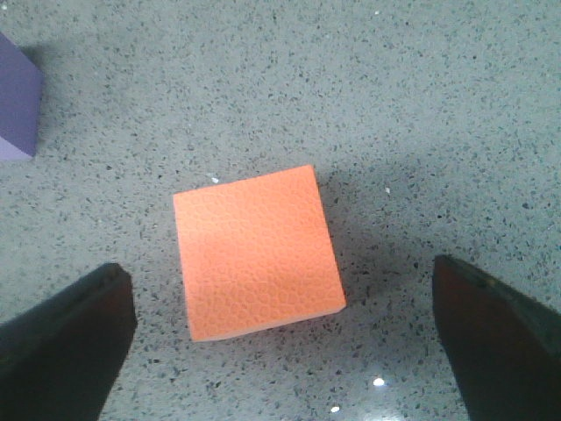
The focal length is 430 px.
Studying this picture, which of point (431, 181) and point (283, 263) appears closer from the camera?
point (283, 263)

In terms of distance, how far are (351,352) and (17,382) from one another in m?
0.17

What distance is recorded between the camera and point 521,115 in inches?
9.64

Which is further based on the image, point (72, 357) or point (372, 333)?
point (372, 333)

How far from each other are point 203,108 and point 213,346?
0.14 m

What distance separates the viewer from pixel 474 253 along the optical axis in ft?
0.73

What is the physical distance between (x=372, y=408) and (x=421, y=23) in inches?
8.68

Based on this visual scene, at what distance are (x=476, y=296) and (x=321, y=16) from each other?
233 millimetres

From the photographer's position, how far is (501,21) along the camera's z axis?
0.870ft

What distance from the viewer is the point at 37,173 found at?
251 millimetres

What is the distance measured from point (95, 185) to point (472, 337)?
0.22m

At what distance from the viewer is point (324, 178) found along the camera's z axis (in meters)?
0.24

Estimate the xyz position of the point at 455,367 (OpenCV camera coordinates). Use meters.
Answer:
(0.037, 0.038, 0.093)

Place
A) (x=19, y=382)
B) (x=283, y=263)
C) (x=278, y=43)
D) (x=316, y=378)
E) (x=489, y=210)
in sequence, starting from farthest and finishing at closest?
1. (x=278, y=43)
2. (x=489, y=210)
3. (x=316, y=378)
4. (x=283, y=263)
5. (x=19, y=382)

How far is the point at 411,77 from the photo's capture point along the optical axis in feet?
0.84

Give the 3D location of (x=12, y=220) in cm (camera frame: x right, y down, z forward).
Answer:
(-15.1, 1.7, 24.4)

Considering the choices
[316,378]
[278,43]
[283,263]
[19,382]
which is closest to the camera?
[19,382]

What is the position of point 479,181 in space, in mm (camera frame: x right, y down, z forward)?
(107, -5, 234)

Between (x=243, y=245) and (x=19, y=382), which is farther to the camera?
(x=243, y=245)

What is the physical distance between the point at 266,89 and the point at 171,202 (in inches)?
3.48

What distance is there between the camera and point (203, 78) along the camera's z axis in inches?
10.48

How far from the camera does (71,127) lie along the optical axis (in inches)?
10.21

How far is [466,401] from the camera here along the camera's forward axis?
0.09m
